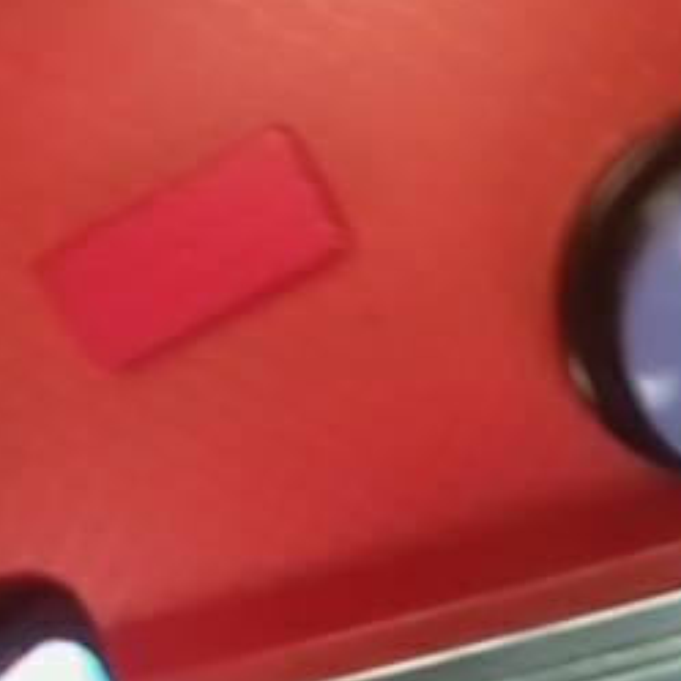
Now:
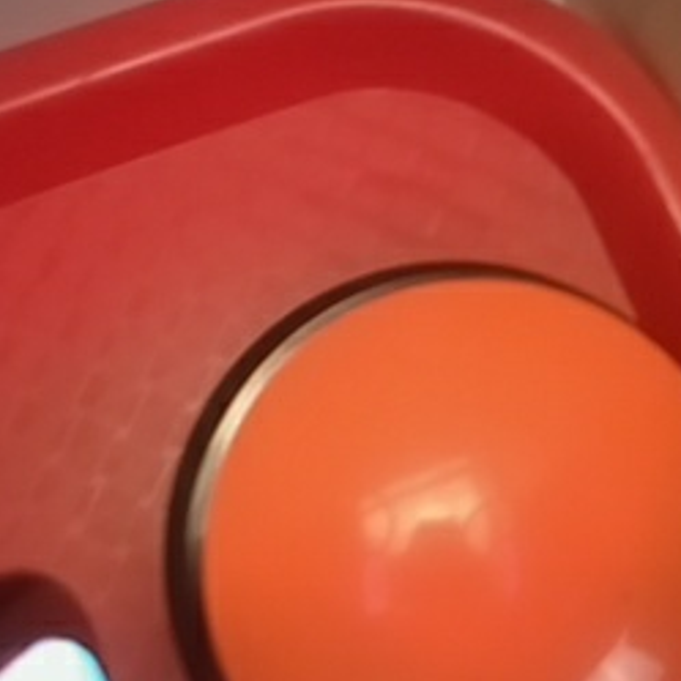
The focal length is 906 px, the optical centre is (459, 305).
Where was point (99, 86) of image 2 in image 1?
out of view
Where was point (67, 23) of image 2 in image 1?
out of view
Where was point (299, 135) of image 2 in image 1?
out of view
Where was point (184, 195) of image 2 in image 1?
out of view
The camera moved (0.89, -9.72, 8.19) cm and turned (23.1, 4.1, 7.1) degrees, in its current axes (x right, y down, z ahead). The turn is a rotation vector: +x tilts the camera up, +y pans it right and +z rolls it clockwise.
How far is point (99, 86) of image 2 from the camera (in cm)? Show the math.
Match in image 1: out of view, so can't triangulate
Depth by eye ~ 14.7 cm
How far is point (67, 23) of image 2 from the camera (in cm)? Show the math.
Match in image 1: out of view, so can't triangulate
Depth by eye ~ 14.7 cm
